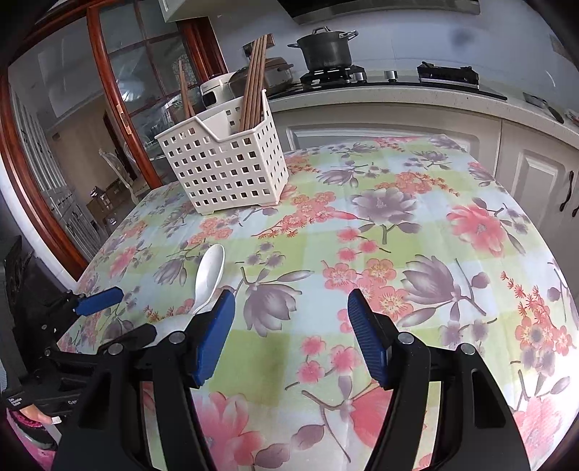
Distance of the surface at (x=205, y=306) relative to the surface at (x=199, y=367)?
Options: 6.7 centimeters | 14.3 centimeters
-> 14.3 centimeters
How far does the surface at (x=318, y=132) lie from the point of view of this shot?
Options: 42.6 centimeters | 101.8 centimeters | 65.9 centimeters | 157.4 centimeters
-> 65.9 centimeters
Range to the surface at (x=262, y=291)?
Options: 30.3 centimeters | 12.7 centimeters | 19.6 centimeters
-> 19.6 centimeters
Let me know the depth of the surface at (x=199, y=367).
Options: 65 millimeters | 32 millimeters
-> 65 millimeters
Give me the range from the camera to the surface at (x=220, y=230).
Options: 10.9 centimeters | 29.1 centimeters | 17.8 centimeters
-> 29.1 centimeters
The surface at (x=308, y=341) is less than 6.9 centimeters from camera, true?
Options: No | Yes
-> No
